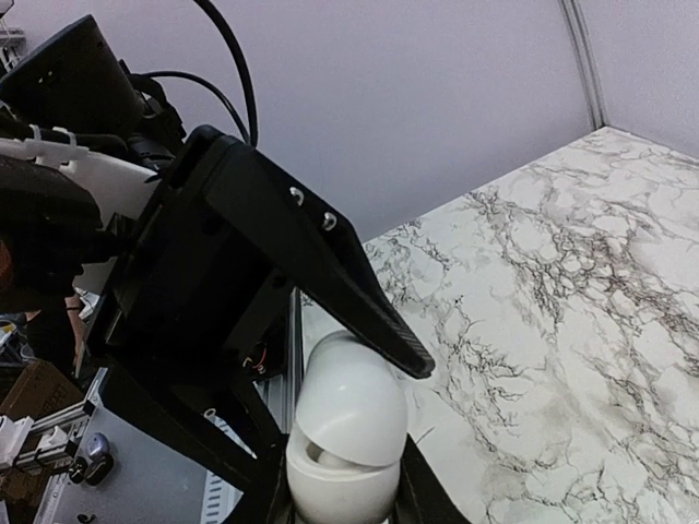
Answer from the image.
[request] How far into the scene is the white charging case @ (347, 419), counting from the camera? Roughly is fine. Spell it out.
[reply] six centimetres
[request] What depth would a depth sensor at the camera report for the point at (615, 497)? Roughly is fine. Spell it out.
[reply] nineteen centimetres
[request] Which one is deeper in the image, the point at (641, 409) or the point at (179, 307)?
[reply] the point at (641, 409)
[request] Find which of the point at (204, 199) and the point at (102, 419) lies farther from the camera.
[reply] the point at (102, 419)
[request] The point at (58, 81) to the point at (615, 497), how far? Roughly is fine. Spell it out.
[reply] forty-one centimetres
